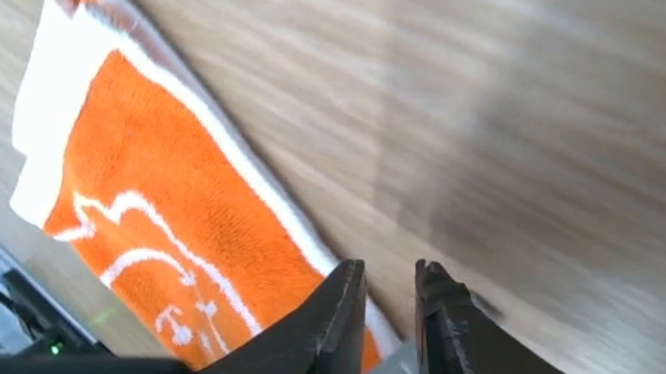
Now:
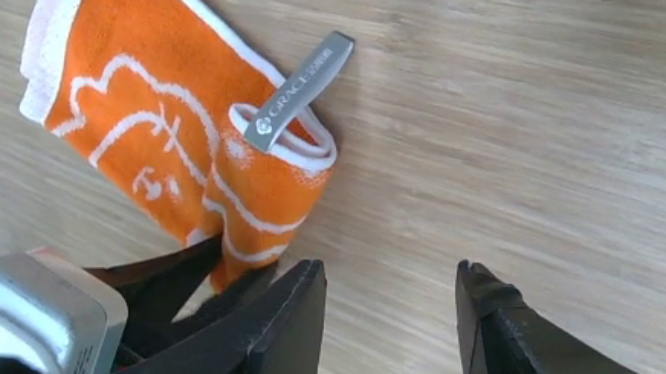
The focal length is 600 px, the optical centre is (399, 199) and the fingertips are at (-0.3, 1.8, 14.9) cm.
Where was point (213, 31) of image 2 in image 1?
[270, 212]
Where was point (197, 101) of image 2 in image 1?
[242, 303]
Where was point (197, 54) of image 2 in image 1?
[245, 236]
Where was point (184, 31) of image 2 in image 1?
[226, 197]
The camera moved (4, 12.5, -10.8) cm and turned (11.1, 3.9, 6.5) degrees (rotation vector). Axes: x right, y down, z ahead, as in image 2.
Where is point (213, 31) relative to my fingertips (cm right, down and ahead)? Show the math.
Same point in image 1: (270, 212)
Lens distortion: small
With the camera's turn undone = (270, 212) rotated by (-11.1, -3.9, -6.5) degrees = (232, 349)
Disparity in y = 349 - 31 = 318 px
Pixels from centre = 349 - 199 = 150 px
Depth = (focal length × move down - pixels from centre × move ahead) / disparity = (600 × 12.5 - 150 × (-10.8)) / 318 = (7500 - (-1620)) / 318 = 9120 / 318 = 28.7 cm
Right of the camera = (x - centre x) × depth / focal length = (213 - 399) × 28.7 / 600 = -8.9 cm
Down from the camera = (y - centre y) × depth / focal length = (31 - 199) × 28.7 / 600 = -8.0 cm
Offset = (right, down, depth) - fingertips = (-8.9, -8.0, 28.7) - (-0.3, 1.8, 14.9) = (-8.6, -9.8, 13.8) cm
Is that point where the fingertips would close? no
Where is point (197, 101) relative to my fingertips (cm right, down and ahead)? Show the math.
Same point in image 1: (242, 303)
Lens distortion: small
With the camera's turn undone = (242, 303) rotated by (-11.1, -3.9, -6.5) degrees = (208, 453)
Disparity in y = 453 - 101 = 352 px
Pixels from centre = 453 - 199 = 254 px
Depth = (focal length × move down - pixels from centre × move ahead) / disparity = (600 × 12.5 - 254 × (-10.8)) / 352 = (7500 - (-2743.2)) / 352 = 10243.2 / 352 = 29.1 cm
Right of the camera = (x - centre x) × depth / focal length = (197 - 399) × 29.1 / 600 = -9.8 cm
Down from the camera = (y - centre y) × depth / focal length = (101 - 199) × 29.1 / 600 = -4.8 cm
Offset = (right, down, depth) - fingertips = (-9.8, -4.8, 29.1) - (-0.3, 1.8, 14.9) = (-9.5, -6.6, 14.2) cm
Is that point where the fingertips would close? no
